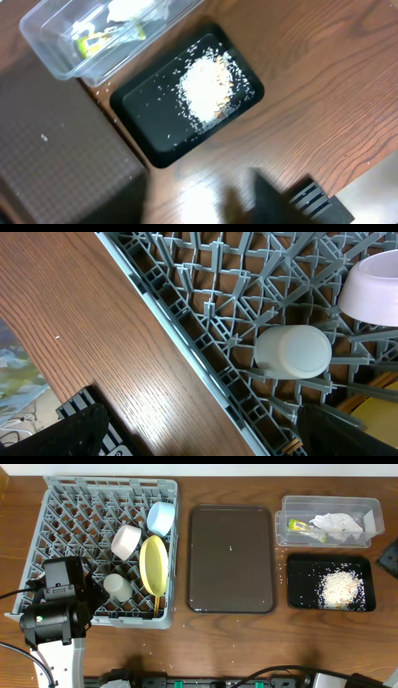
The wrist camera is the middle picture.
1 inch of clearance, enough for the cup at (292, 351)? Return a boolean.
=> false
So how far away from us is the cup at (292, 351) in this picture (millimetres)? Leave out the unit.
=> 212
